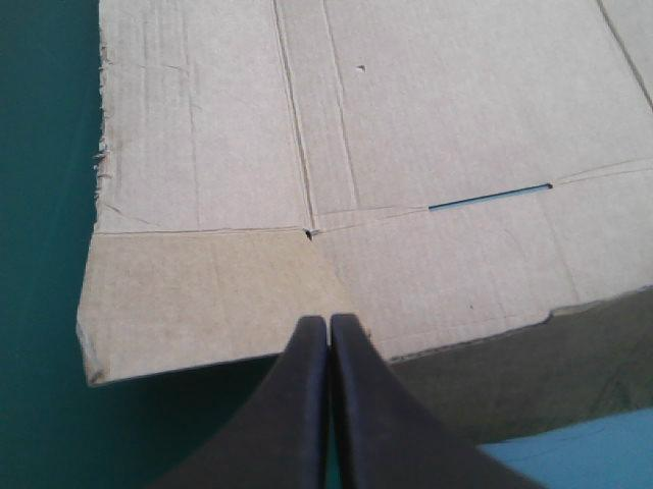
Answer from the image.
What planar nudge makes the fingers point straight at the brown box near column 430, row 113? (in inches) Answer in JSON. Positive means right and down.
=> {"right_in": 2.2, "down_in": -1.2}
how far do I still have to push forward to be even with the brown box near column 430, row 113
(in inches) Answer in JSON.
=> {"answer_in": 6.7}
